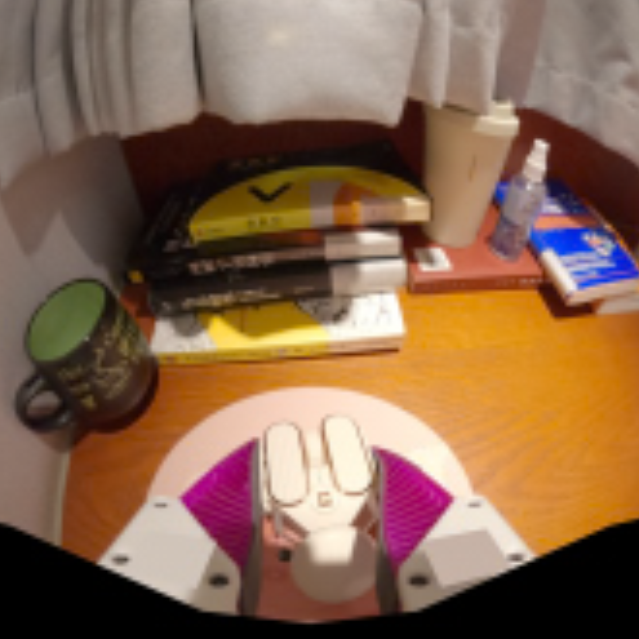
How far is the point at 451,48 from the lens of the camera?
143 mm

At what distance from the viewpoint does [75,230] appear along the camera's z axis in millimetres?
252

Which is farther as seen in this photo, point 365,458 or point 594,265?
point 594,265

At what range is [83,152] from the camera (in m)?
0.25

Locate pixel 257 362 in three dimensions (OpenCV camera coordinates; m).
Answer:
(-0.051, 0.035, 0.277)

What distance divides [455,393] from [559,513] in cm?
14.2

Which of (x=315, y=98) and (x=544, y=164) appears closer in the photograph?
(x=315, y=98)

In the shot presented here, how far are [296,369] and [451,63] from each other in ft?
0.83

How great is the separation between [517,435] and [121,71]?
1.153 feet

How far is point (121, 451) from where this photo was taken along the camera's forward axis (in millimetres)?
222

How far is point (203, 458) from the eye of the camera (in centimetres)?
21.9

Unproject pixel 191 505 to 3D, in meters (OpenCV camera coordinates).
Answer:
(-0.041, 0.061, 0.093)

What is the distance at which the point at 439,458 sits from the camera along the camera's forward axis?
214 mm

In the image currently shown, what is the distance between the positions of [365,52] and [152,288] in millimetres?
243

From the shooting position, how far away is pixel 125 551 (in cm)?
6.3

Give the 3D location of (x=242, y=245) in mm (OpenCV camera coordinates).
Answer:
(-62, -59, 264)

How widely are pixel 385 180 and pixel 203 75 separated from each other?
0.20 metres

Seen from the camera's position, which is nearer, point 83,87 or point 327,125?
point 83,87

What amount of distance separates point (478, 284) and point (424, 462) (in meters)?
0.19

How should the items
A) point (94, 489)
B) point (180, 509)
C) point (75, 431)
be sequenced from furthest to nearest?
point (75, 431)
point (94, 489)
point (180, 509)

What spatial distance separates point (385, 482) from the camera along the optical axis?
0.12m

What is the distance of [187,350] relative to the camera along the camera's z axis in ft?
0.86

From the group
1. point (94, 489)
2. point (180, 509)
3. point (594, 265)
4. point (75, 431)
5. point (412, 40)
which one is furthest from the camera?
point (594, 265)
